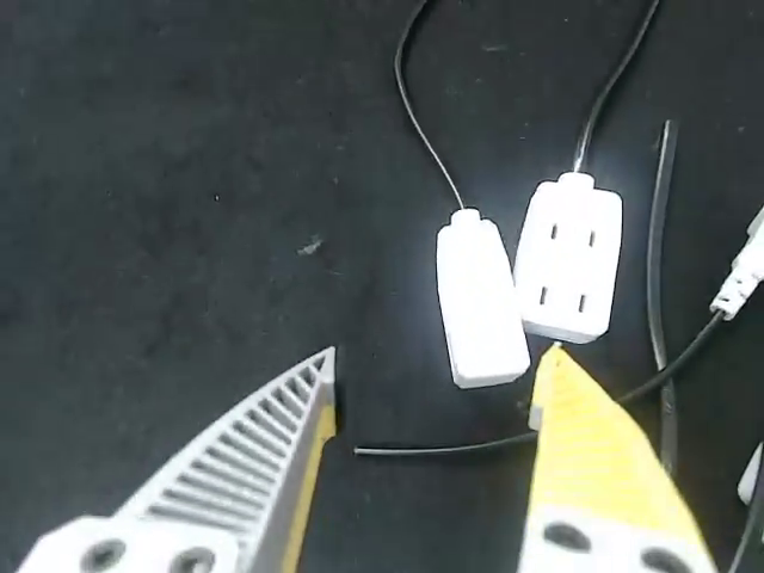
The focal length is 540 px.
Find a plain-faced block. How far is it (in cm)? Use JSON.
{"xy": [478, 305], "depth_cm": 15.5}
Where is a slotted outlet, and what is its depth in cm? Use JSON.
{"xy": [571, 275], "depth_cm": 16.3}
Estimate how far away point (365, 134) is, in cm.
20.0
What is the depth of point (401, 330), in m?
0.18
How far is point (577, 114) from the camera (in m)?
0.20
